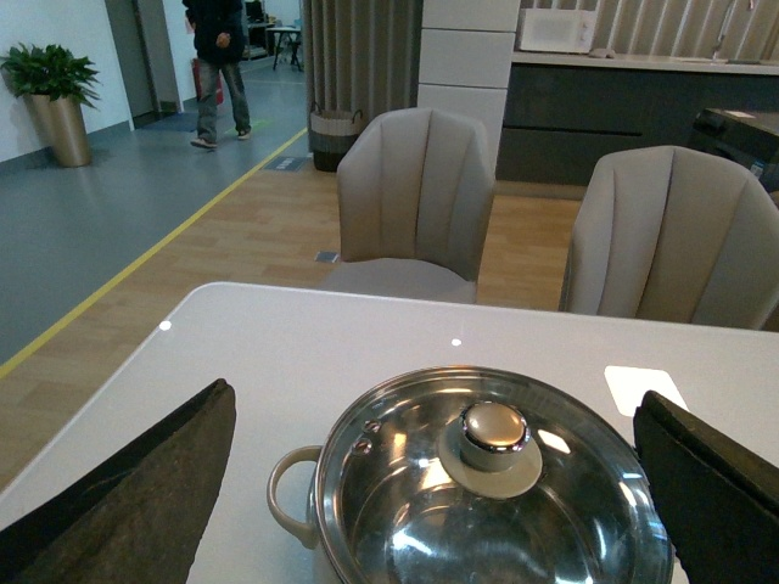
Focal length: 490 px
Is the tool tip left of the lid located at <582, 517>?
Yes.
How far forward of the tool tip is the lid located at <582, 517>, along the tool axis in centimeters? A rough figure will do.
16cm.
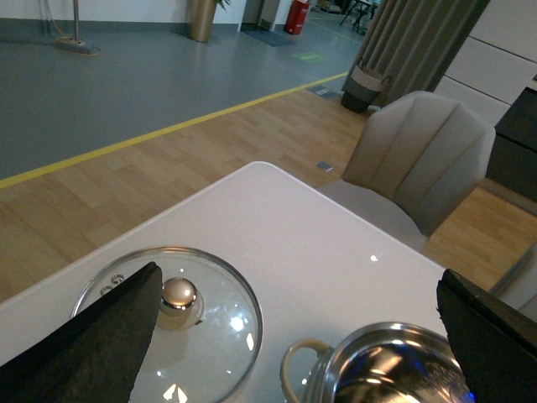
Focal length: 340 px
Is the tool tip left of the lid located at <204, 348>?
No.
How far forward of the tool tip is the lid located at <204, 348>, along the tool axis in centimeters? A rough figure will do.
20cm.
